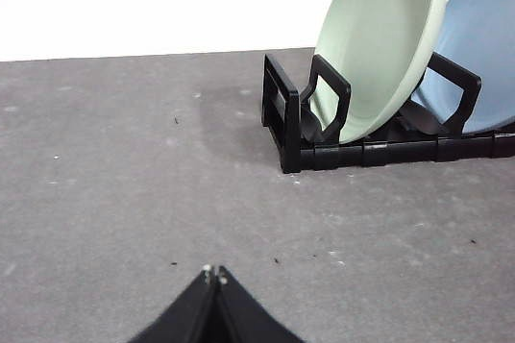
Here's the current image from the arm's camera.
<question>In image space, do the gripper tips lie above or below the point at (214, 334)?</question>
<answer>Above</answer>
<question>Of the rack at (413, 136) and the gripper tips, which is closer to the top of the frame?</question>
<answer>The rack at (413, 136)</answer>
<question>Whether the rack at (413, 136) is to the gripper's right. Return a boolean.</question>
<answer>True</answer>
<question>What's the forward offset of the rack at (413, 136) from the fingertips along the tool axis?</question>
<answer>12.0 inches</answer>
